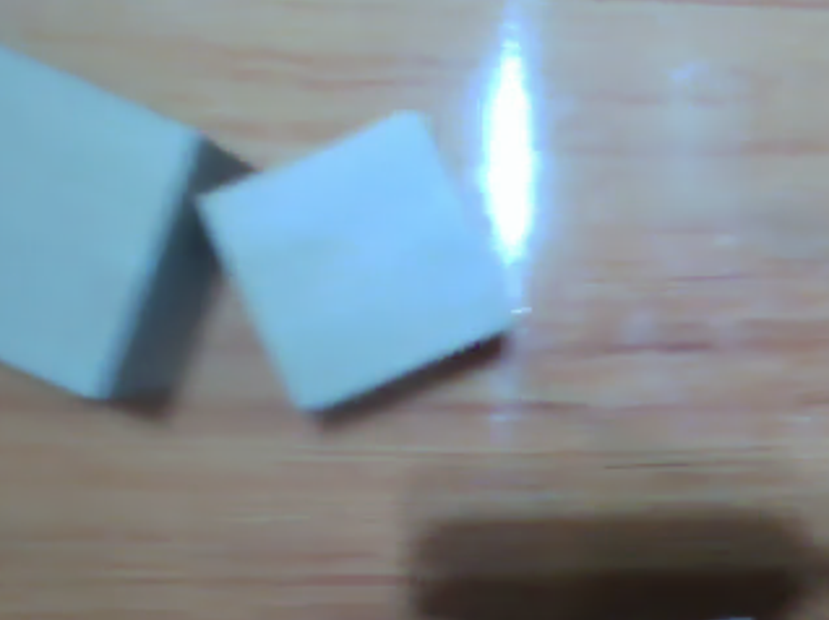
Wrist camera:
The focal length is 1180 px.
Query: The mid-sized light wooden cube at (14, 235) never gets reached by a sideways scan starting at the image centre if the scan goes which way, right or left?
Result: Right
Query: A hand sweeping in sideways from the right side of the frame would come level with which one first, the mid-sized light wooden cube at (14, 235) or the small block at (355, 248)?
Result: The small block
